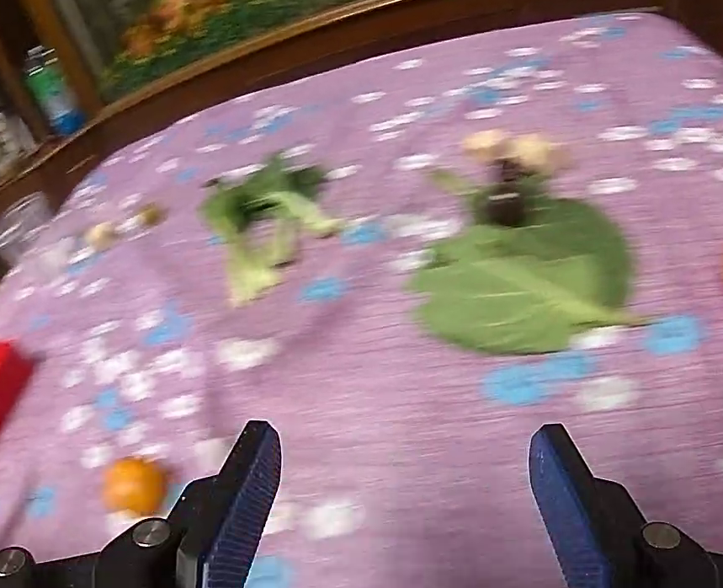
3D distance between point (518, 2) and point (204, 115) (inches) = 33.3
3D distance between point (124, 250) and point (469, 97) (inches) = 14.7
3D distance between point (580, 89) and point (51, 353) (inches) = 20.9
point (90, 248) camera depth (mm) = 534
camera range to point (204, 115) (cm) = 71.8
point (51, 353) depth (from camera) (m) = 0.402
